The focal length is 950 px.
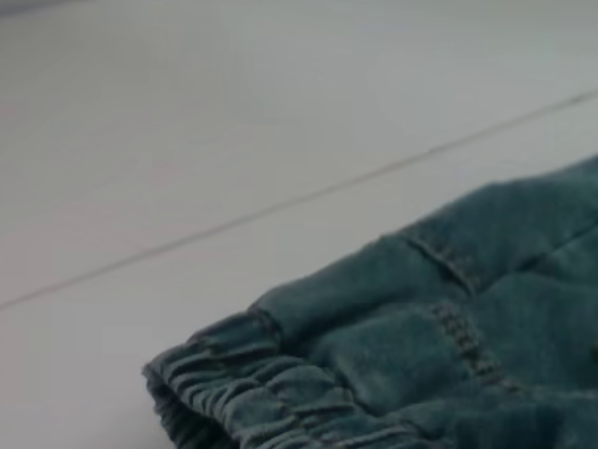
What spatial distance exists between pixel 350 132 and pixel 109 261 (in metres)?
0.188

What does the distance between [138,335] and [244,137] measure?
0.220 m

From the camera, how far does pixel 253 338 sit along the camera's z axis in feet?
0.905

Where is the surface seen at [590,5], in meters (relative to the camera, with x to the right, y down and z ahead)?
(0.228, -0.171, 0.785)

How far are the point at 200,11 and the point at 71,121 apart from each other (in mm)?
292

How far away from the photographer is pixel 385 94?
2.018ft

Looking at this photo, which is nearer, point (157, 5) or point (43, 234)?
point (43, 234)

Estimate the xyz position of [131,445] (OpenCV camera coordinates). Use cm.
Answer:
(-5.5, 7.2, 30.7)

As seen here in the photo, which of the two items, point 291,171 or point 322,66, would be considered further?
point 322,66

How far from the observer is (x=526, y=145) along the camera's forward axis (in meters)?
0.521

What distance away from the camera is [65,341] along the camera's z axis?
367 millimetres

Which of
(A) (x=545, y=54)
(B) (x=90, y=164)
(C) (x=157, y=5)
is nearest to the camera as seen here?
(B) (x=90, y=164)

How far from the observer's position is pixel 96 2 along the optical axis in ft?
3.127

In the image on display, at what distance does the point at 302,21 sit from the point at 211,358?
0.584 meters

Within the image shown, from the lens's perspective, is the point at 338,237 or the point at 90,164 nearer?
the point at 338,237

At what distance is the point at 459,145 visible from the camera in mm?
529

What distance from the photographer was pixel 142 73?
27.97 inches

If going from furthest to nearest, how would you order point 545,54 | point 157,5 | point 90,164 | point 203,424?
1. point 157,5
2. point 545,54
3. point 90,164
4. point 203,424

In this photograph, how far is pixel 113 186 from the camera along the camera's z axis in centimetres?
51.0

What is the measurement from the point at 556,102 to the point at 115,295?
1.018ft

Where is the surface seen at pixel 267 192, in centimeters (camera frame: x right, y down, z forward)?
(-1.6, -1.6, 48.8)

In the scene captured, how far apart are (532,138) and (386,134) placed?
79mm

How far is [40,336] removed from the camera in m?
0.372
